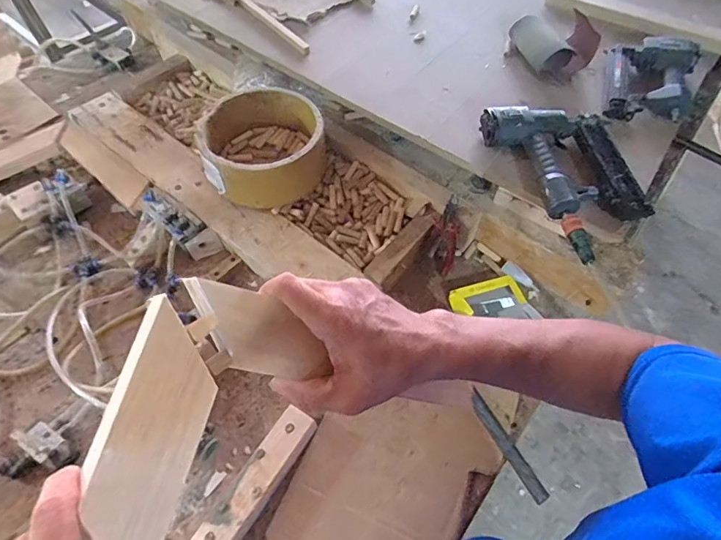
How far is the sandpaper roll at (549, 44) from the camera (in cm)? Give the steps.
Opposite edges: (509, 44), (599, 44)
Actual span: about 18.6 cm
Apparent span = 599 - 509 = 90 px
Focal length: about 450 px
Distance = focal length * actual span / apparent span = 450 * 18.6 / 90 = 93.0 cm
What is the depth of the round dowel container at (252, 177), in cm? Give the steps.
Opposite edges: (197, 148), (326, 148)
Actual span: about 24.4 cm
Apparent span = 326 - 197 = 129 px
Distance = focal length * actual span / apparent span = 450 * 24.4 / 129 = 85.1 cm
